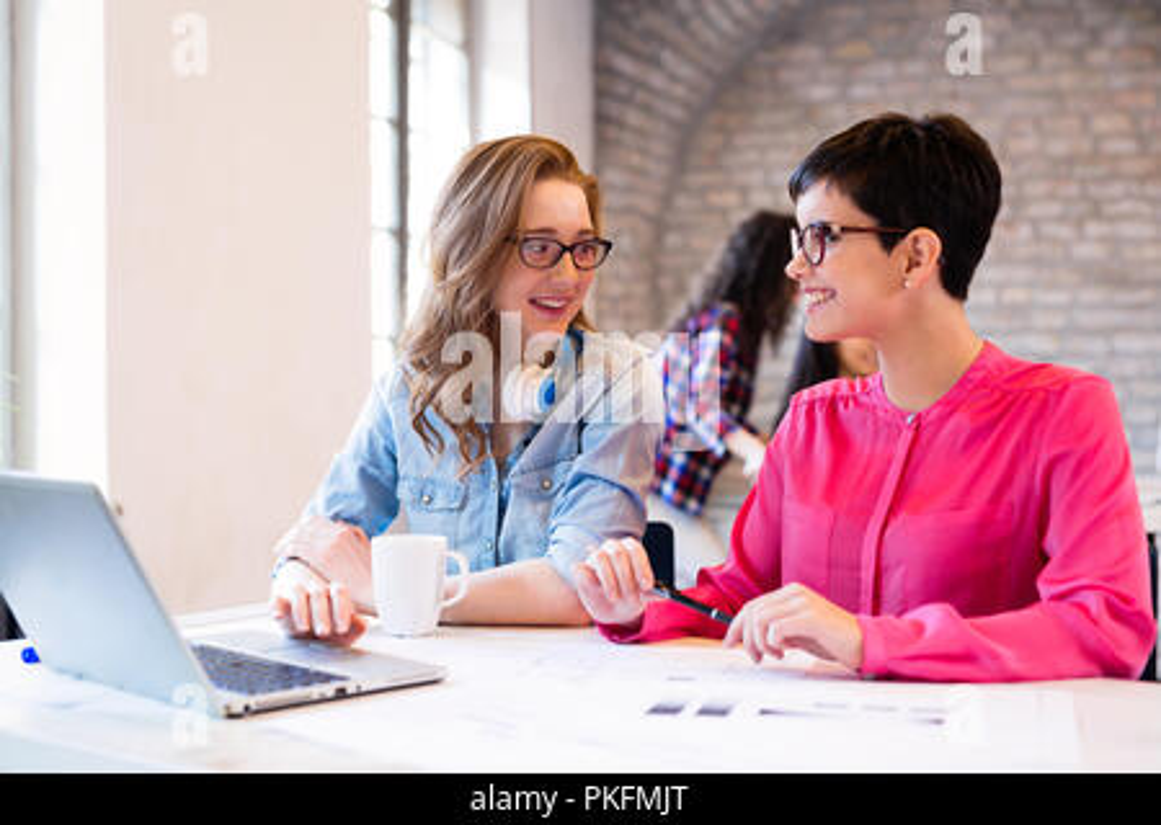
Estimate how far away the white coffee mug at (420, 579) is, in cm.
142.5
